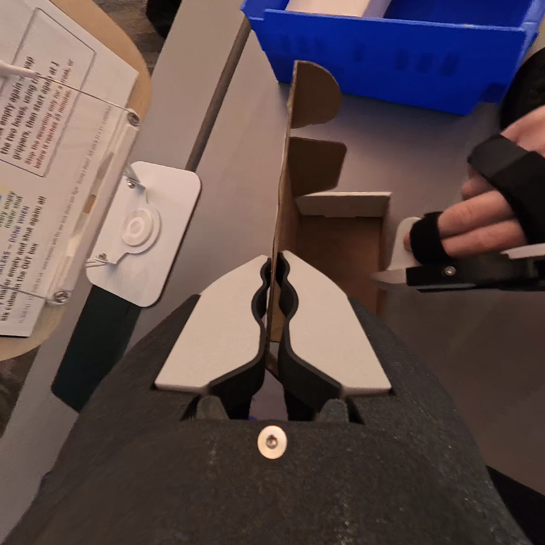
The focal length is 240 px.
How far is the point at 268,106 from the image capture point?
37.0 centimetres

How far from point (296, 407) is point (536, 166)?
0.29m

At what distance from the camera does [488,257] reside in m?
0.14

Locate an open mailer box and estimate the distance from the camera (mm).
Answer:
[339,258], 299 mm

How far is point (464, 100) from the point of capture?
0.867ft

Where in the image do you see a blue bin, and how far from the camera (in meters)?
[392, 56], 0.252 meters

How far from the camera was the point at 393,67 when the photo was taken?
264mm

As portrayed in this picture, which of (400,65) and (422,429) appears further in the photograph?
(400,65)

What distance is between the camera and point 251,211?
0.35 meters

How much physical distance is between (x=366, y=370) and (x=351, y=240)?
0.25m

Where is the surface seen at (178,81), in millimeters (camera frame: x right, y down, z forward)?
(-169, -341, 435)

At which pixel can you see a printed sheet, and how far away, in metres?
(49, 140), 0.217 metres

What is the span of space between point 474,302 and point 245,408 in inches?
11.29

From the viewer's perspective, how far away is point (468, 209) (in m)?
0.15

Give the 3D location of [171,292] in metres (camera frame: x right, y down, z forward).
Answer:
(-0.153, 0.031, 0.367)

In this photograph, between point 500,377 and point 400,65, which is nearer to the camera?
point 500,377

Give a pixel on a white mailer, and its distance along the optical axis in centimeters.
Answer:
[330, 0], 29.8 centimeters

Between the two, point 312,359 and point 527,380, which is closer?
point 312,359

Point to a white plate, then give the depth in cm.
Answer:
(143, 233), 38.7 cm

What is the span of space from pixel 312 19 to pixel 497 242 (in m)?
0.28

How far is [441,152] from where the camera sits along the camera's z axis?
0.29m

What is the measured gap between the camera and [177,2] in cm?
144.3
